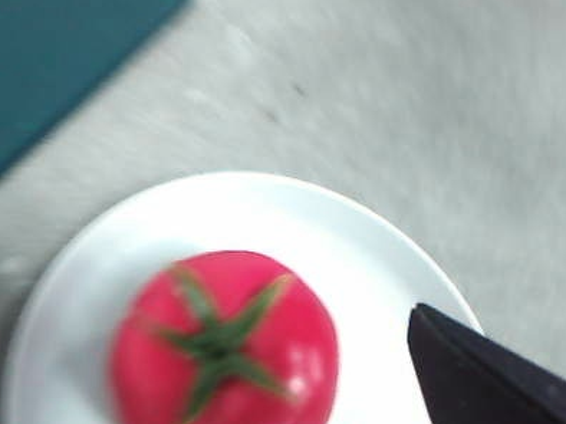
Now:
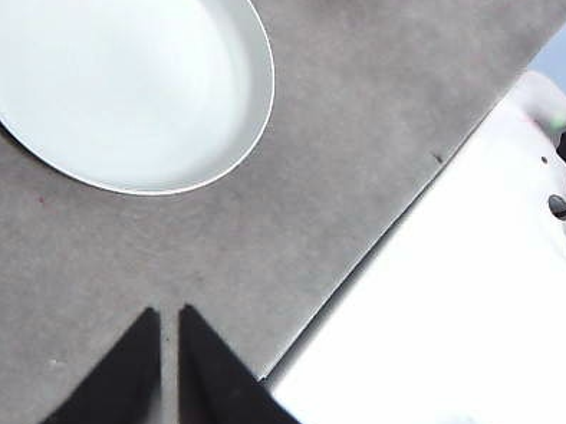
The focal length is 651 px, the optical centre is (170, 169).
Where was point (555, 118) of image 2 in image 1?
out of view
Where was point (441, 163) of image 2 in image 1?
out of view
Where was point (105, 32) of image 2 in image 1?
hidden
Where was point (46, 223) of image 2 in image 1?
out of view
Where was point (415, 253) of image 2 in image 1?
out of view
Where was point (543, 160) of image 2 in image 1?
out of view
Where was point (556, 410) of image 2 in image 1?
out of view
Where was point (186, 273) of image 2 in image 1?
out of view
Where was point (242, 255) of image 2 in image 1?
out of view
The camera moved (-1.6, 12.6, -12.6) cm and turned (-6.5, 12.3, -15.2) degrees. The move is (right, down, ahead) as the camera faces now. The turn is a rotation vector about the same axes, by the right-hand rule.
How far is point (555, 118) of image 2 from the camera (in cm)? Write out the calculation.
Same point in image 1: out of view, so can't triangulate
Depth: about 52.3 cm
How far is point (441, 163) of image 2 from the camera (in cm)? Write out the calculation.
Same point in image 1: out of view, so can't triangulate
Depth: about 45.8 cm
